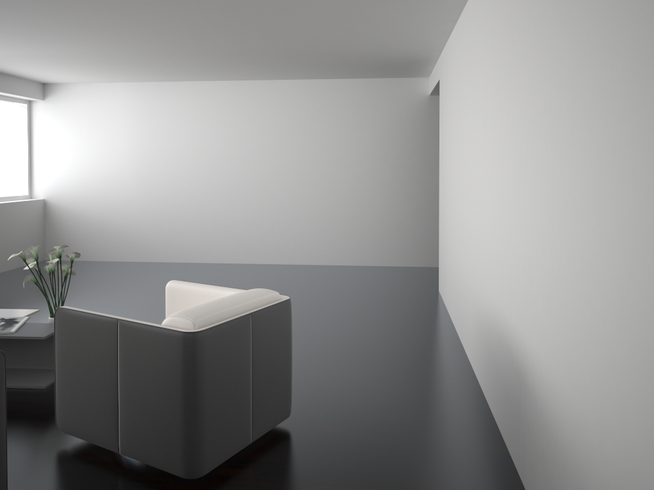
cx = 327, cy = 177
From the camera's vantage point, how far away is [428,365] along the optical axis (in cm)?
376

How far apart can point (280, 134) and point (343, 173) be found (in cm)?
101

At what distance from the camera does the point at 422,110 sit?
24.3 feet

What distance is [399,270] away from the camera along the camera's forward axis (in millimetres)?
7163

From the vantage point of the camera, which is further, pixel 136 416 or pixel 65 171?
pixel 65 171

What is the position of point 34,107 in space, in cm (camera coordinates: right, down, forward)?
(-414, -99, 795)

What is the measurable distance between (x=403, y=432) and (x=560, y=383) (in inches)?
46.8

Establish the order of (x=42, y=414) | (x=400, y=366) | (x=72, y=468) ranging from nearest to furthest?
(x=72, y=468) < (x=42, y=414) < (x=400, y=366)

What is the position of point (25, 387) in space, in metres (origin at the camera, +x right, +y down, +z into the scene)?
(-1.81, 1.26, 3.38)

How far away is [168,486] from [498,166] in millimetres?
2114

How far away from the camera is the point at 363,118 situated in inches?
295

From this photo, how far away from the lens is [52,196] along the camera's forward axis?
7952 millimetres

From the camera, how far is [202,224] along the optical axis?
25.4 feet

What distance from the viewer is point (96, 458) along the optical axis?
8.43 feet

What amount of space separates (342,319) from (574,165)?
3.47 m

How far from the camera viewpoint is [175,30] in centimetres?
481

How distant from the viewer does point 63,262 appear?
779 cm

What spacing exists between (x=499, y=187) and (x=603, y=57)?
1426mm

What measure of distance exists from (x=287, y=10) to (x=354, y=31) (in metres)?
0.85

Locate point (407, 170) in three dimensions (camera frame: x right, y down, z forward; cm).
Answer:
(106, -9, 744)

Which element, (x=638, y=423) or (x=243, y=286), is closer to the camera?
(x=638, y=423)

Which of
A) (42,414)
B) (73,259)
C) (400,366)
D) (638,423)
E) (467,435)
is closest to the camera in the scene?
(638,423)

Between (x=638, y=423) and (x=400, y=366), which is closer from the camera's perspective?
(x=638, y=423)
